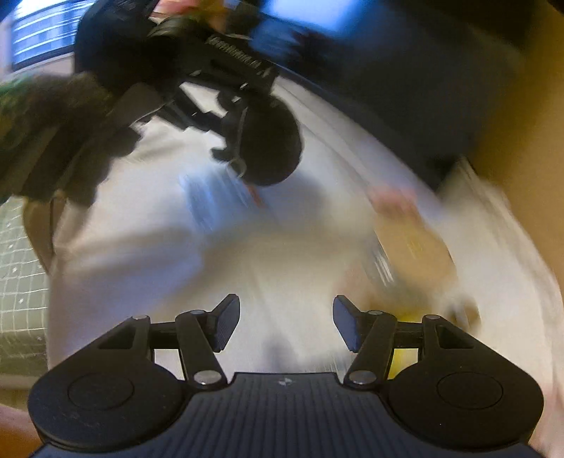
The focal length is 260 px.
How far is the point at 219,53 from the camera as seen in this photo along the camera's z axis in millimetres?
124

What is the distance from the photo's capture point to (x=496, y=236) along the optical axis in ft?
0.922

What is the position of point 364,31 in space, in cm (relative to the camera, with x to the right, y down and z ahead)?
(12.8, -34.9, 31.6)

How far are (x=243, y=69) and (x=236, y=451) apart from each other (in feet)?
0.580

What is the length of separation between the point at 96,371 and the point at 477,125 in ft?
1.196

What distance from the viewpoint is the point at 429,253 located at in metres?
0.183

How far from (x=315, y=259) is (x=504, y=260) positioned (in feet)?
0.881

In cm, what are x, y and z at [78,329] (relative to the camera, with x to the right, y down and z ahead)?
(-17.5, 7.4, 16.0)

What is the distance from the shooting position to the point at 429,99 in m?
0.271

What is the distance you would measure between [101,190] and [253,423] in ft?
1.078

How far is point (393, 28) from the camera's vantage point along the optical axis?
0.883ft

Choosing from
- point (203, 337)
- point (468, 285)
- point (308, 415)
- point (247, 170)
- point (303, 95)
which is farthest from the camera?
point (303, 95)

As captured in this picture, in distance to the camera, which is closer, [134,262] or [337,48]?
[134,262]

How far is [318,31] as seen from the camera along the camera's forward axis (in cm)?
40.5

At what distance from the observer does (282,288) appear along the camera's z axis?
0.800 feet

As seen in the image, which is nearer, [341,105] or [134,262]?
[134,262]

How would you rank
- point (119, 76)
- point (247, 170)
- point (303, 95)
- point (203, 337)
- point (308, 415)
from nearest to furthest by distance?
point (308, 415)
point (203, 337)
point (119, 76)
point (247, 170)
point (303, 95)

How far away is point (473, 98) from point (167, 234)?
0.378 metres

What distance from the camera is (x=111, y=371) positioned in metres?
0.048

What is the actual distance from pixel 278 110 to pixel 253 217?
0.425 ft

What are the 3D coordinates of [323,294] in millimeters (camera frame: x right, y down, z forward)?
(36, 52, 251)

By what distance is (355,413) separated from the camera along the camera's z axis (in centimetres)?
4.3

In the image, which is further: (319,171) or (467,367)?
(319,171)
